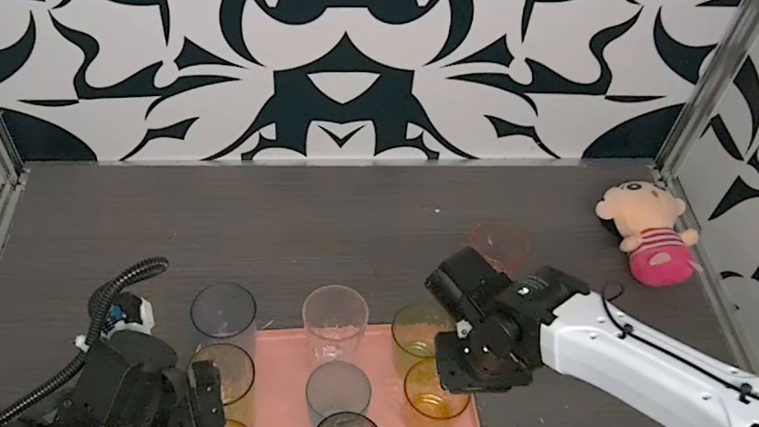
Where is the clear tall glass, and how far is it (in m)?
(331, 315), 0.882 m
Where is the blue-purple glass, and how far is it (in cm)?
(222, 311), 88.0 cm
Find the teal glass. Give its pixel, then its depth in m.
(332, 387), 0.844 m
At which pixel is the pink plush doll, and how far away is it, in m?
(646, 218), 1.079 m
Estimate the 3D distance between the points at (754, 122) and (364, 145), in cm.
61.7
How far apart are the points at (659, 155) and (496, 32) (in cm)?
43.9
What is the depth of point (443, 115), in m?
1.221
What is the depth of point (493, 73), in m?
1.158
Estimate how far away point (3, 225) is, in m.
1.211
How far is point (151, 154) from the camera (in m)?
1.284
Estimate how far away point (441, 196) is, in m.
1.289
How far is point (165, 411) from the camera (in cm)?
64.4
